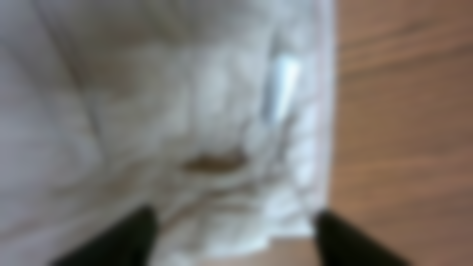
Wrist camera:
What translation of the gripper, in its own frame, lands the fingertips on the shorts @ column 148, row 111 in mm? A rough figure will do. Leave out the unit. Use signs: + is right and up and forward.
[-64, +11, +91]

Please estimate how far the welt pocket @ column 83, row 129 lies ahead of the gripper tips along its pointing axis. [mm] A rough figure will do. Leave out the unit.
82

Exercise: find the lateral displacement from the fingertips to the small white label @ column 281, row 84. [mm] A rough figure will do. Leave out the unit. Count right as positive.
+33

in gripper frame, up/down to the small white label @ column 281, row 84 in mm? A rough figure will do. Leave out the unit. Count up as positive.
+26

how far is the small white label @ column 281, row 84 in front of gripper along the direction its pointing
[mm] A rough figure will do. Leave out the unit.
108

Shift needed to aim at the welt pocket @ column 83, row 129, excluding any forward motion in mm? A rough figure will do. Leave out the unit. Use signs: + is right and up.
[-109, +0]

